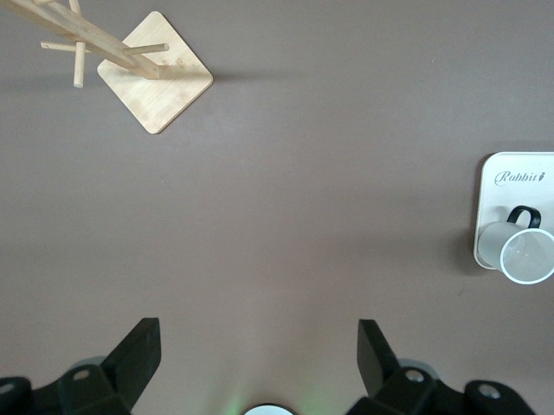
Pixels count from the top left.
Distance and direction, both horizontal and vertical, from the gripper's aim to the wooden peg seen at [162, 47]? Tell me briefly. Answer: Correction is 0.149 meters to the left and 0.258 meters up.
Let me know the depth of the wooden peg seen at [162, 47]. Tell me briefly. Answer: That's 0.450 meters.
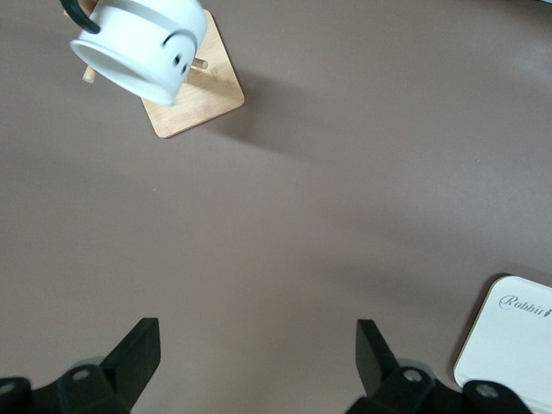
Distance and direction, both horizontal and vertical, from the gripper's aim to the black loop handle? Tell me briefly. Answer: Correction is 0.129 meters to the left and 0.193 meters up.
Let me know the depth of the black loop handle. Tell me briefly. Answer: That's 0.231 meters.
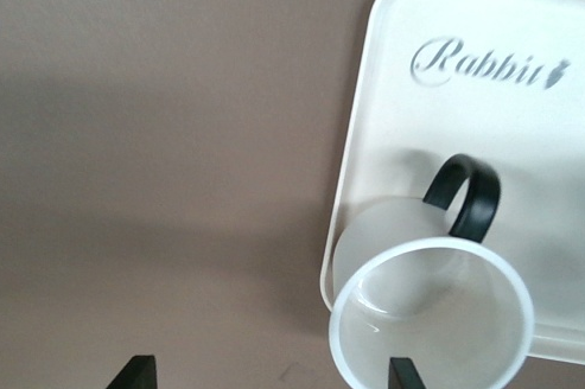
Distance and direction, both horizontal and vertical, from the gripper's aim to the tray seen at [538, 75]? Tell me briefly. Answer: Correction is 0.145 meters to the right and 0.132 meters up.
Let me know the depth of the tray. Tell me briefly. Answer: That's 0.260 meters.
